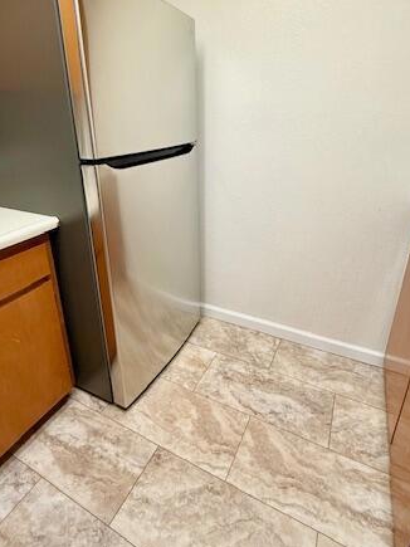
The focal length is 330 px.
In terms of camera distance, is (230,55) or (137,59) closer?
(137,59)

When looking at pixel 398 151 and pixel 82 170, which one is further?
pixel 398 151

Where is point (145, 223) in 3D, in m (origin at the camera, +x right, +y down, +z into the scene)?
(-0.24, -0.20, 1.26)

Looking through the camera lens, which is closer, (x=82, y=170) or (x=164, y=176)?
(x=82, y=170)

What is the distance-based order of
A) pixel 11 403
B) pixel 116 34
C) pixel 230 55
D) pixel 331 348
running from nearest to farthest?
pixel 116 34 < pixel 11 403 < pixel 230 55 < pixel 331 348

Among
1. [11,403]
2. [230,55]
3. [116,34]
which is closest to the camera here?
[116,34]

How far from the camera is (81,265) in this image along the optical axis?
120 cm

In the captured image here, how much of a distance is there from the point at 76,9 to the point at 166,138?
53 centimetres

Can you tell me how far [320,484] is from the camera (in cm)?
127

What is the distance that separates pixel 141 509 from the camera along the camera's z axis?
1.17 metres

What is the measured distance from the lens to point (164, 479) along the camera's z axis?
1.26 metres

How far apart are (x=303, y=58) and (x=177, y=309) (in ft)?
4.16

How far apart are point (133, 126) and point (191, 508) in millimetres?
1288

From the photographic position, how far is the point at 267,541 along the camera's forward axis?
112cm

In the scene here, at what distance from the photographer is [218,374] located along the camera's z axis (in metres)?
1.72

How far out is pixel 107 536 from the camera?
111cm

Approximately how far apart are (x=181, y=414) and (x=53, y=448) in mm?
519

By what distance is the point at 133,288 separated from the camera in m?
1.31

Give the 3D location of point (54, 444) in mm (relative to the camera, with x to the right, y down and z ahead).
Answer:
(-598, 659, 1359)

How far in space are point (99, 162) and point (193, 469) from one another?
1.13m

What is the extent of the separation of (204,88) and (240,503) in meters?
1.68

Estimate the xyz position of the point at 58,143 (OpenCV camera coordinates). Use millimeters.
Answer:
(-484, -429, 1008)

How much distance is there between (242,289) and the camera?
1931 mm
